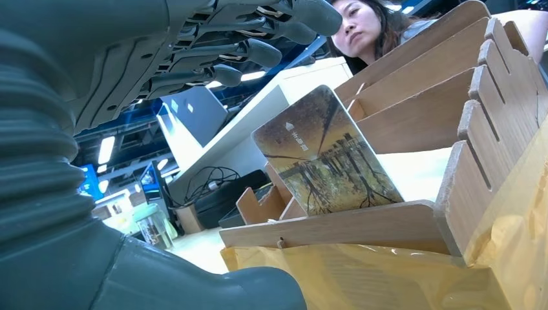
range to pixel (464, 42) ... 0.169 m
